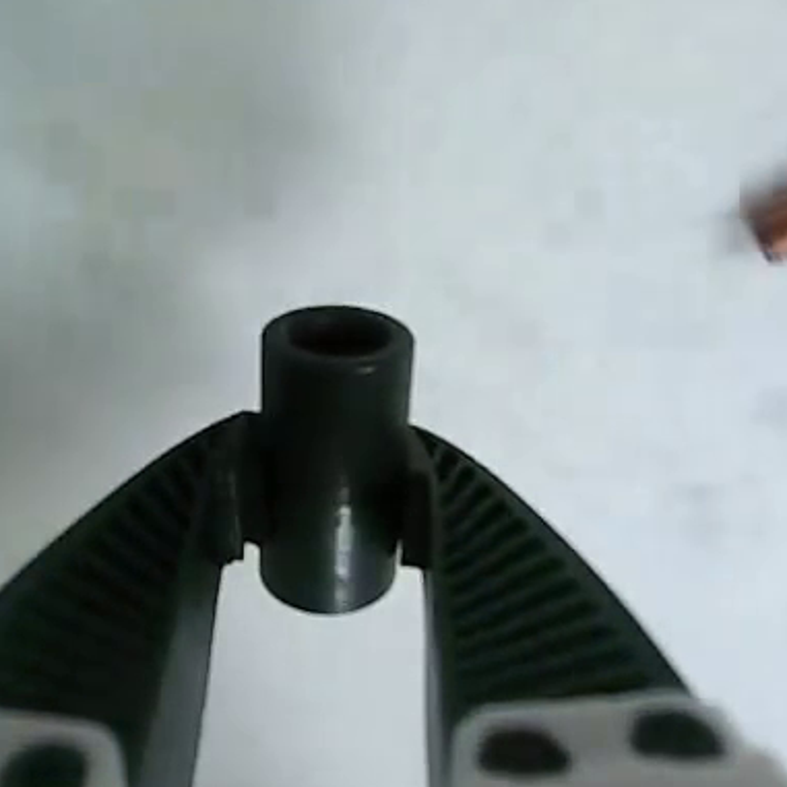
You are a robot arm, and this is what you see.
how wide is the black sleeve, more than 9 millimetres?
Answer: yes
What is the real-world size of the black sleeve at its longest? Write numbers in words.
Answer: forty-one millimetres
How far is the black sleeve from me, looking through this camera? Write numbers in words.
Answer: one hundred twelve millimetres
